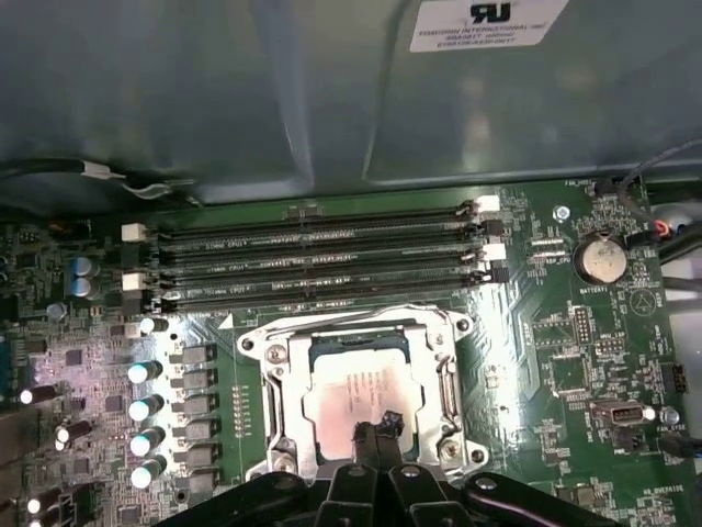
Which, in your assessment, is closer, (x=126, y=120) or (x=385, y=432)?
(x=126, y=120)

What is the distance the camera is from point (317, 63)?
103 mm

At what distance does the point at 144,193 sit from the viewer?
17.6 centimetres

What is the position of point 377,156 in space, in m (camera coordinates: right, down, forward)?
(0.011, -0.043, 0.164)

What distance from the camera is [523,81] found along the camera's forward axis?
118mm

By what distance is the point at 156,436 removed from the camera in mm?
181

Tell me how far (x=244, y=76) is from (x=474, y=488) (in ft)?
0.382

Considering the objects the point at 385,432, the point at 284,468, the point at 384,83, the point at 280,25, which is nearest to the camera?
the point at 280,25

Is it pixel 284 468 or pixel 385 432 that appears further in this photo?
pixel 284 468

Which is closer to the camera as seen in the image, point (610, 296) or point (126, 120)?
point (126, 120)

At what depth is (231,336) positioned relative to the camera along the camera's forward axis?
19.0 cm

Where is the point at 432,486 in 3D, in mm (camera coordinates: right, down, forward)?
(20, 53, 105)

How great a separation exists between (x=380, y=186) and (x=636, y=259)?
0.125 meters

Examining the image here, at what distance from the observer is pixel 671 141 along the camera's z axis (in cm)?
17.3

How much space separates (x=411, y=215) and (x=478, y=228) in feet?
0.098

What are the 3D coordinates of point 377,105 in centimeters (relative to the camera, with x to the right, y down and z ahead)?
(0.8, -4.7, 12.5)

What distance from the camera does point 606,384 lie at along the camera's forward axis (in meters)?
0.193

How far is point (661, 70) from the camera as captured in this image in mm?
119

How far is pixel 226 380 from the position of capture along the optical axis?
0.188m

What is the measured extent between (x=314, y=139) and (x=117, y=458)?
6.11 inches

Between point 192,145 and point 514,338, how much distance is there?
154mm

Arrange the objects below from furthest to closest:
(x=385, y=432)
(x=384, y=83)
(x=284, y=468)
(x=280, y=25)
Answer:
1. (x=284, y=468)
2. (x=385, y=432)
3. (x=384, y=83)
4. (x=280, y=25)

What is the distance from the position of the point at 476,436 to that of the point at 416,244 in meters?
0.088
